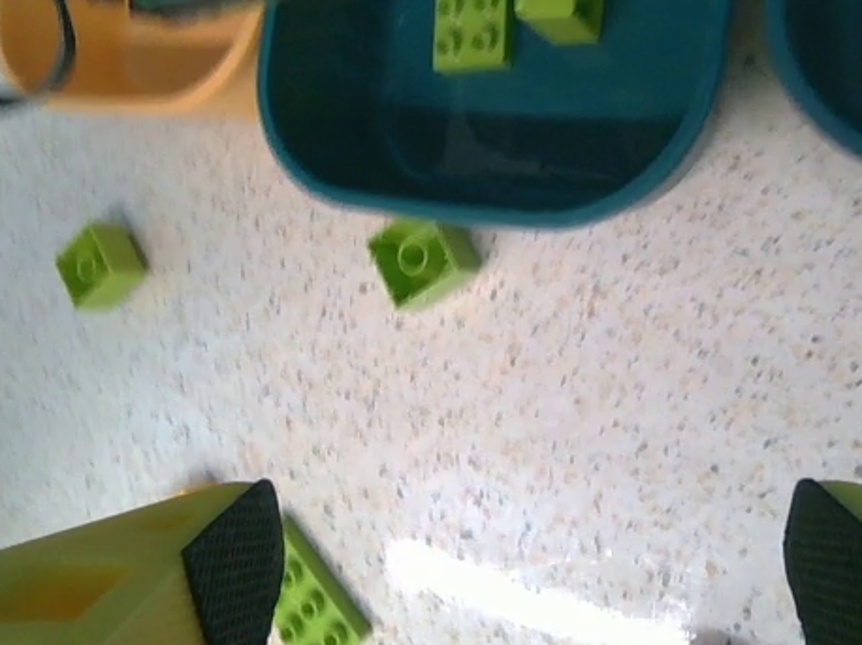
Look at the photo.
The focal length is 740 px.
[request] Suppose the lime green lego at (102, 266) stays put and the lime green square brick at (320, 623) gets nudged toward it. Seen from the camera, does the lime green square brick at (320, 623) slide left or right? Format: JSON
[reply] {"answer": "left"}
[request] An arrow drawn on the photo from the lime green square brick at (320, 623) to the lime green lego at (102, 266) points which way horizontally, left or right? Format: JSON
[reply] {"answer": "left"}
[request] If a horizontal line sweeps down the photo from its top edge, which would it touch first, the lime green square brick at (320, 623) or the lime green lego at (102, 266)? Format: JSON
[reply] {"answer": "the lime green lego"}
